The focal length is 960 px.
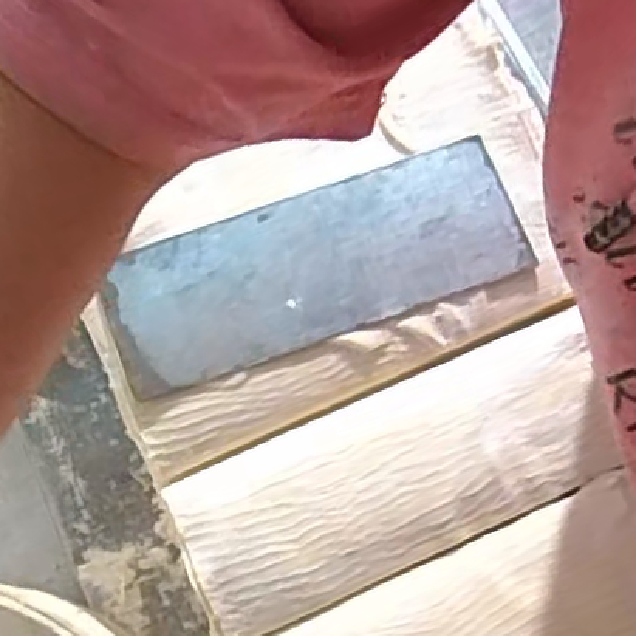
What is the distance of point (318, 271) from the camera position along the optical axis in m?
0.457

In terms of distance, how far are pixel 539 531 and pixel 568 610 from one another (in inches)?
1.41

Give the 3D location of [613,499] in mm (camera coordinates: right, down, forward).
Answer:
(131, 81, 423)

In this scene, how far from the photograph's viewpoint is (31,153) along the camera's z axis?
0.764 feet

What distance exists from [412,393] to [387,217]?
8.7 centimetres

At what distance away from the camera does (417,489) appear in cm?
42.3

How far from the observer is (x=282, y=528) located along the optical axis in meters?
0.417

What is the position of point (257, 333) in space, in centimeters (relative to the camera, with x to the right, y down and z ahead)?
(-2.8, 0.8, 44.7)

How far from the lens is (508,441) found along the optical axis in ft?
1.416

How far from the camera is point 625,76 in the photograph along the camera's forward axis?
0.767 feet

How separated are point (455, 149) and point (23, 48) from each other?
0.945 ft

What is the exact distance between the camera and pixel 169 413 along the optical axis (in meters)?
0.436

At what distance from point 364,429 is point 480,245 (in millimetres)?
105

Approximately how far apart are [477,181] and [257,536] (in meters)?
0.200

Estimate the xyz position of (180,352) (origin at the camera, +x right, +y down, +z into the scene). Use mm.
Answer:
(-64, 16, 441)

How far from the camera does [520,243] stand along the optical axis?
46.3 cm

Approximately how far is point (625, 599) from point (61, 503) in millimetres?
290

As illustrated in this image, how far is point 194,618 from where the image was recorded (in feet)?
1.596
